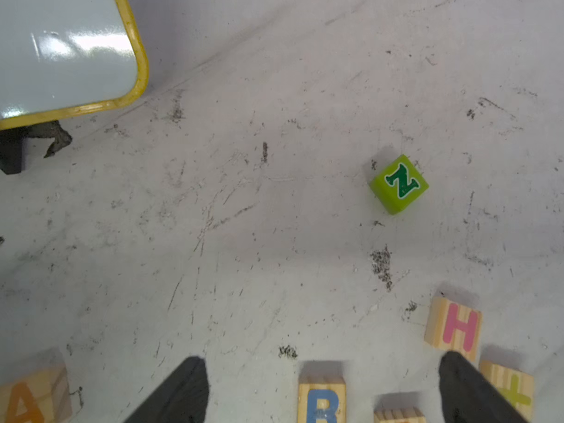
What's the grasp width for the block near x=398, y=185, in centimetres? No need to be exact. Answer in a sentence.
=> For the block near x=398, y=185, the width is 3 cm.
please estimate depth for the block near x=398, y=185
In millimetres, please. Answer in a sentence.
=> From the lens, the block near x=398, y=185 is about 221 mm away.
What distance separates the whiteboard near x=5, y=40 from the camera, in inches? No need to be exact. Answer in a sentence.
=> The distance from the camera to the whiteboard near x=5, y=40 is 7 in.
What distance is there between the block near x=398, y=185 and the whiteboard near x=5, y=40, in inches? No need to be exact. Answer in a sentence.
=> Measured point to point, the block near x=398, y=185 and the whiteboard near x=5, y=40 are 10 in apart.
